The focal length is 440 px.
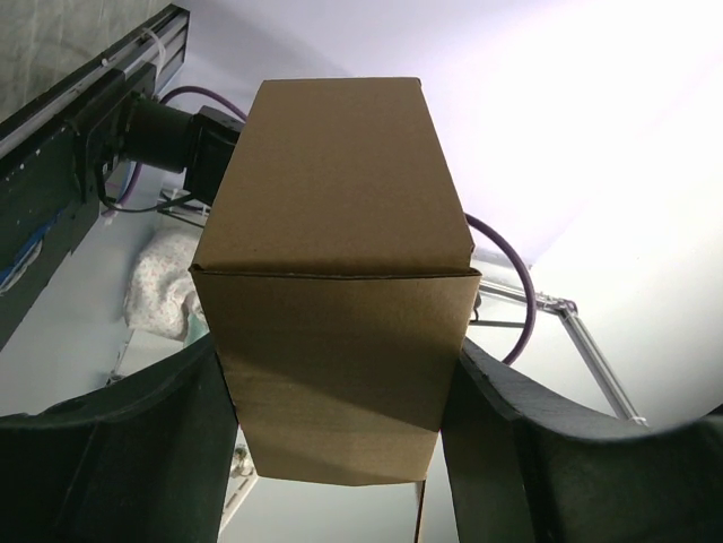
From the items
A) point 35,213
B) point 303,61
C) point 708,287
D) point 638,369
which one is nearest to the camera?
point 35,213

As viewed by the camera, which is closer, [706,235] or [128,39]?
[128,39]

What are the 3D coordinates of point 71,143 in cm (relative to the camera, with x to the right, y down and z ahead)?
(-22.1, -10.0, 33.5)

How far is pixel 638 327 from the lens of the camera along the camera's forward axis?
3.767 ft

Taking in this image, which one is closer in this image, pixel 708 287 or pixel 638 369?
pixel 708 287

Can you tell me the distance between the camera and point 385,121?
0.130 m

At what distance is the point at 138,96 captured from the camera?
42.1 cm

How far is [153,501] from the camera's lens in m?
0.077

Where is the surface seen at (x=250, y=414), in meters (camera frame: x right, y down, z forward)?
(-0.031, 0.039, 0.124)

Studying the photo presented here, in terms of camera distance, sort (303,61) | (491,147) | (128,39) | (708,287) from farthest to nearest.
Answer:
(708,287), (491,147), (303,61), (128,39)

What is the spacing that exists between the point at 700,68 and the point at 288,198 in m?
0.890

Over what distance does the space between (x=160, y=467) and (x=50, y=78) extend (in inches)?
12.01

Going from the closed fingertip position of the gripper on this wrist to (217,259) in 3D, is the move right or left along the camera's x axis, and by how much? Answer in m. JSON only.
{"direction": "left", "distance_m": 0.023}

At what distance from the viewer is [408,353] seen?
0.106 m

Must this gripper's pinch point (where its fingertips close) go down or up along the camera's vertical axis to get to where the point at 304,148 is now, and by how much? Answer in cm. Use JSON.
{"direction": "up", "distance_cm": 5.1}

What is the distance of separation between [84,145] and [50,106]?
0.136ft

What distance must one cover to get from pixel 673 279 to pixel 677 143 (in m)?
0.387

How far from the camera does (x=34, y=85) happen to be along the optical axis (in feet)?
0.867

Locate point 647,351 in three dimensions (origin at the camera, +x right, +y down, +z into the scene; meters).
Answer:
(0.801, 0.214, 1.219)

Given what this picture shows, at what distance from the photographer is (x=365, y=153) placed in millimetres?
117

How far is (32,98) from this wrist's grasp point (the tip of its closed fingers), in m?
0.258

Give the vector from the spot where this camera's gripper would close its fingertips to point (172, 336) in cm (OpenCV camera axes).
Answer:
(-31.4, 8.8, 60.1)

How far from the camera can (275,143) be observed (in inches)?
4.75

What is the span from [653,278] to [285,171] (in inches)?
45.91

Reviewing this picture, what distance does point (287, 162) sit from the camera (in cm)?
11.4

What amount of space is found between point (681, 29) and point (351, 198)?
0.832m

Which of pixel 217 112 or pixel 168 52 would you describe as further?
pixel 168 52
